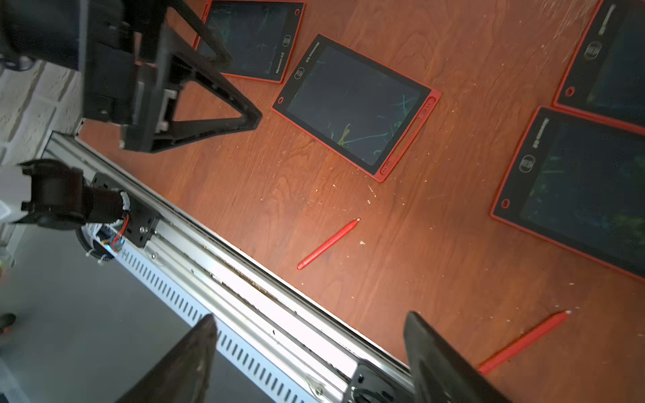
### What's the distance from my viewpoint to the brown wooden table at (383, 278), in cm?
30.9 cm

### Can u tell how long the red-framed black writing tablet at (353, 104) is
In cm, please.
22.1 cm

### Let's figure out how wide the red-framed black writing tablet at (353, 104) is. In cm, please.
14.2 cm

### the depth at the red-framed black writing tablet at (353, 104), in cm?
34.7 cm

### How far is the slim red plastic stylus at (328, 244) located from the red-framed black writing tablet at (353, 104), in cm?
20.1 cm

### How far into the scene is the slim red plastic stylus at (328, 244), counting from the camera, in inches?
13.1 in

